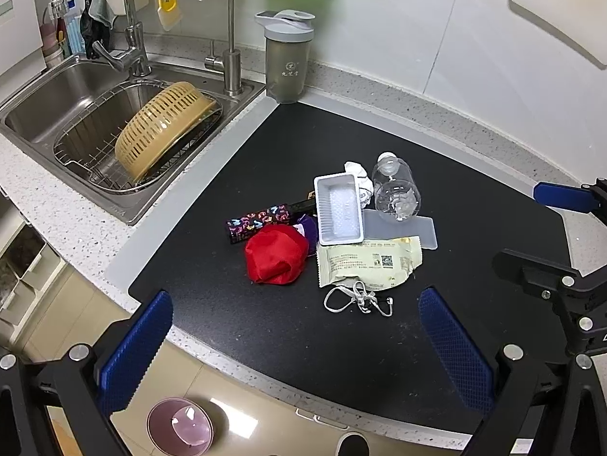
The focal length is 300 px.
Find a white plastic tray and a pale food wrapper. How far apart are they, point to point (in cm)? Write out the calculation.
White plastic tray: at (338, 211), depth ≈ 35.2 cm
Pale food wrapper: at (366, 263), depth ≈ 32.2 cm
Offset in the image plane ≈ 6.5 cm
Depth offset = 35.2 - 32.2 = 3.0 cm
Distance = √(offset in the image plane² + depth offset²) = √(6.5² + 3.0²) = 7.2 cm
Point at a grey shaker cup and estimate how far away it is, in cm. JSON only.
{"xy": [287, 61], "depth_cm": 47.5}
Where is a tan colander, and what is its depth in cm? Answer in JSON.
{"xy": [163, 126], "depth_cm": 39.7}
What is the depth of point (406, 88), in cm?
52.3
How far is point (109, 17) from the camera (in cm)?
56.9
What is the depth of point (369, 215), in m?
0.39
